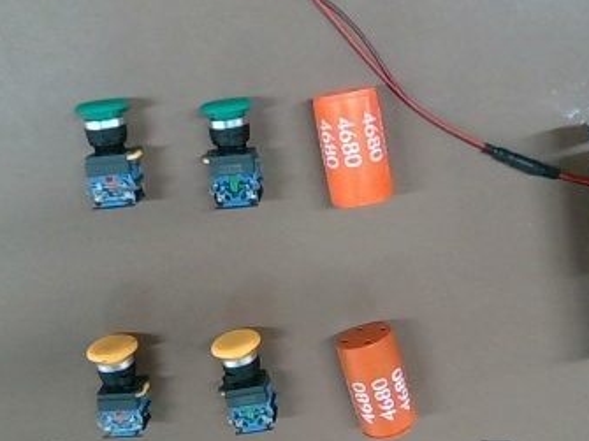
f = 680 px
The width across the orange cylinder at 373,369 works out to 0.044 metres.
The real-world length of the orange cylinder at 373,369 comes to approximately 0.089 metres.
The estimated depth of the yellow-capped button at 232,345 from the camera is 0.529 metres.
